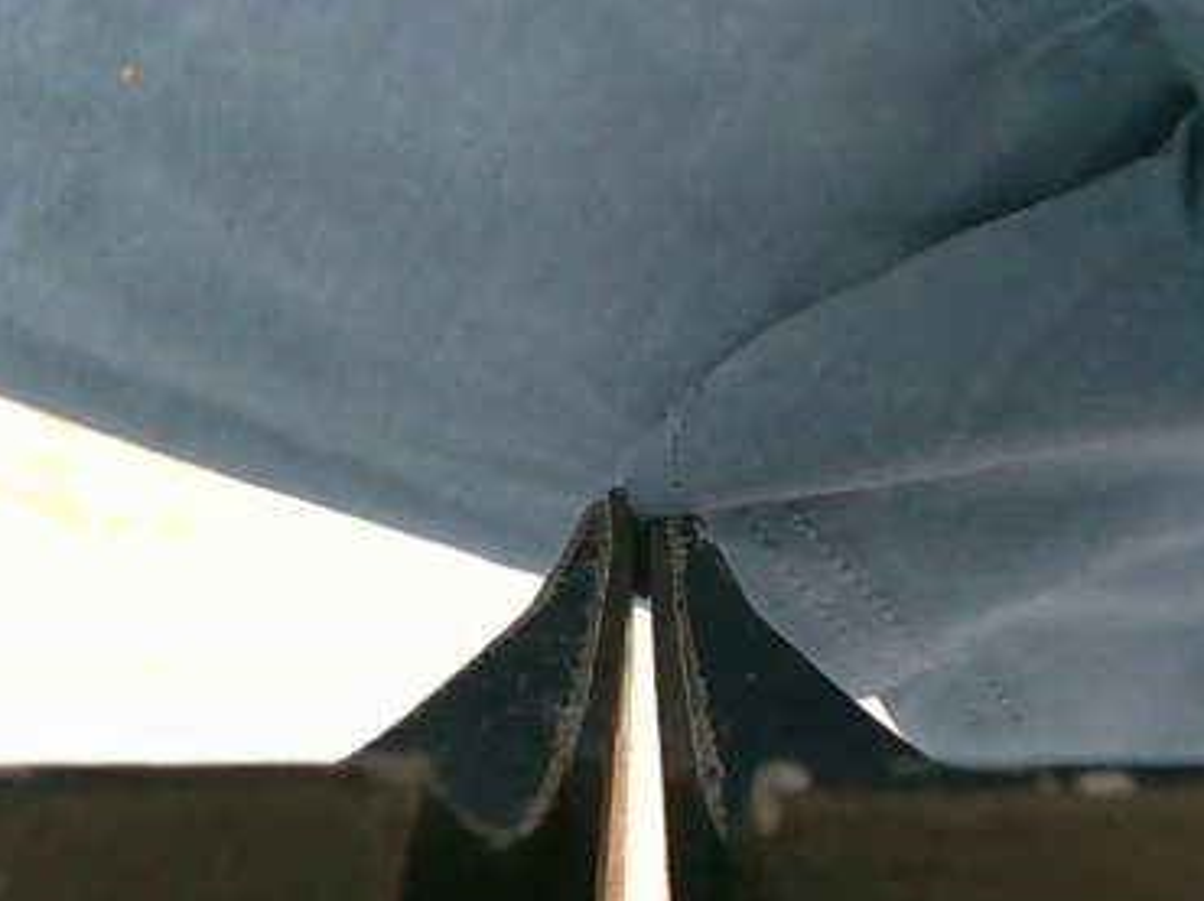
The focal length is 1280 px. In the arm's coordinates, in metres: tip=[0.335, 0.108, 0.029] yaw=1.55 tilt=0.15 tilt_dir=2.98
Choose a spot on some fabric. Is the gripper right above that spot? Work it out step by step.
Fabric: at (1013, 99)
Spot straight below the gripper: (639, 434)
Offset right in the image ~ 0.041 m
Offset up in the image ~ 0.046 m
Image right, in the arm's axes = (cos(yaw), sin(yaw)) = (cos(1.55), sin(1.55)) = (0.021, 1.000)
Image up, in the arm's axes = (-sin(yaw), cos(yaw)) = (-1.000, 0.021)
Move = offset right * image right + offset up * image up = 0.041 * (0.021, 1.000) + 0.046 * (-1.000, 0.021) = (-0.045, 0.042) m
New position = tip + move = (0.335, 0.108) + (-0.045, 0.042) = (0.290, 0.150) m
Length of the move = sqrt((-0.045)**2 + 0.042**2) = 0.062 m
Lined up (within 0.02 m)? 0.062 >= 0.02, so no
